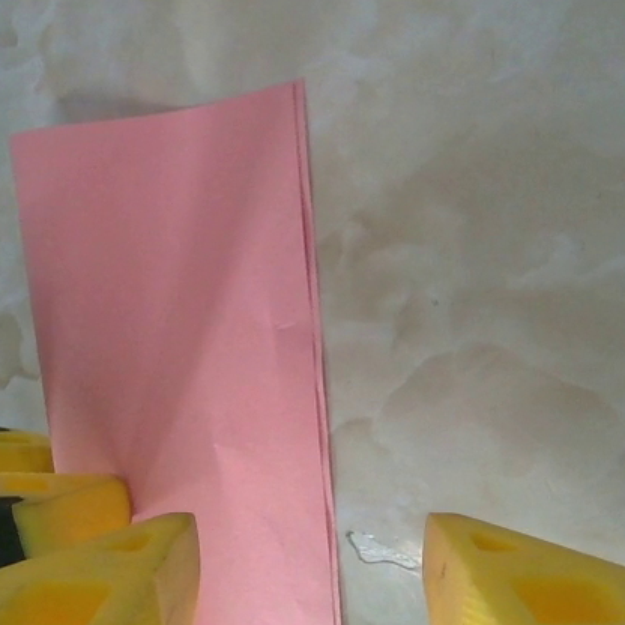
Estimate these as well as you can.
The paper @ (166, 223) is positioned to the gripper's left.
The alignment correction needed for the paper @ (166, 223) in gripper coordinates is 0.038 m to the left and 0.028 m up.
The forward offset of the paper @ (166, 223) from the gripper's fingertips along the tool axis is 0.083 m.
